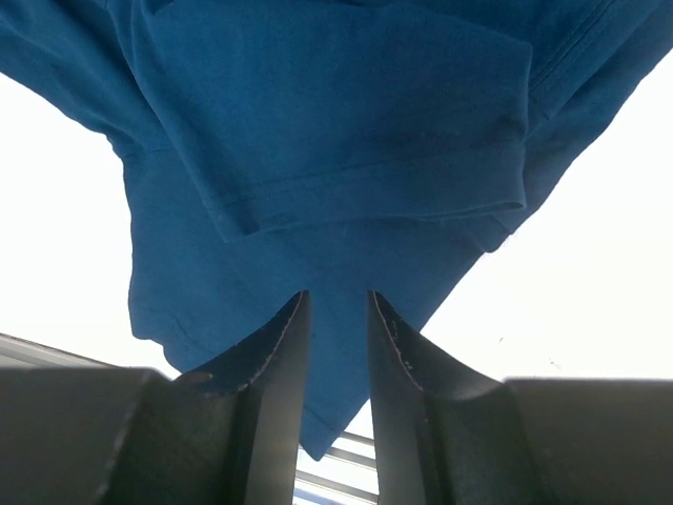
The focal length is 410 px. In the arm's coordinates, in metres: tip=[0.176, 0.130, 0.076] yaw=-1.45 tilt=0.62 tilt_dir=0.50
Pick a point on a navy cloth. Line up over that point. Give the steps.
Navy cloth: pixel (315, 126)
Spot straight below the gripper: (370, 251)
Gap right in the picture ~ -0.023 m
Gap up in the picture ~ 0.062 m
Picture right, in the arm's axes = (cos(yaw), sin(yaw)) = (cos(-1.45), sin(-1.45)) = (0.121, -0.993)
Picture up, in the arm's axes = (-sin(yaw), cos(yaw)) = (0.993, 0.121)
Move = gap right * picture right + gap up * picture up = -0.023 * (0.121, -0.993) + 0.062 * (0.993, 0.121) = (0.059, 0.030) m
New position = tip + move = (0.176, 0.130) + (0.059, 0.030) = (0.235, 0.160) m
Length of the move = sqrt(0.059**2 + 0.030**2) = 0.066 m
Lined up before the move (within 0.02 m)? 0.066 >= 0.02, so no
